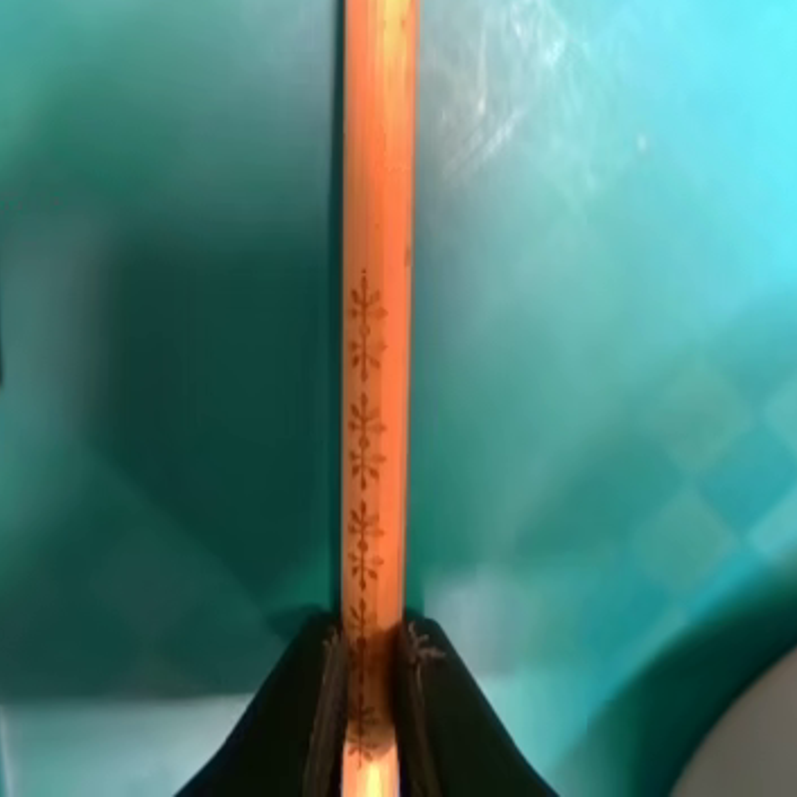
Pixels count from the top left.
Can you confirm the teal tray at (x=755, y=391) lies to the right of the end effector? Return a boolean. true
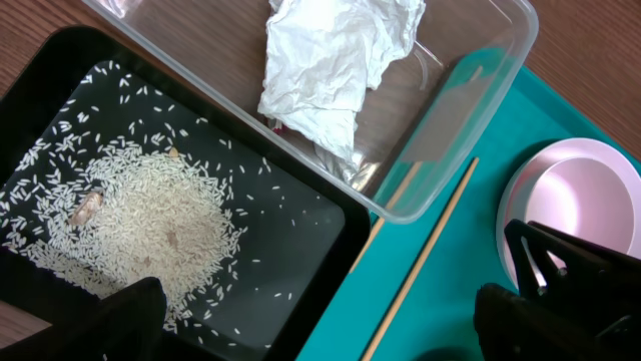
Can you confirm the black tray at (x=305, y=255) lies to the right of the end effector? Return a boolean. false
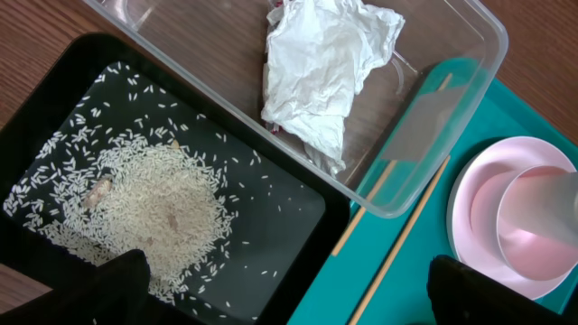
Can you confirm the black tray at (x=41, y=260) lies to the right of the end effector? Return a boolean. false
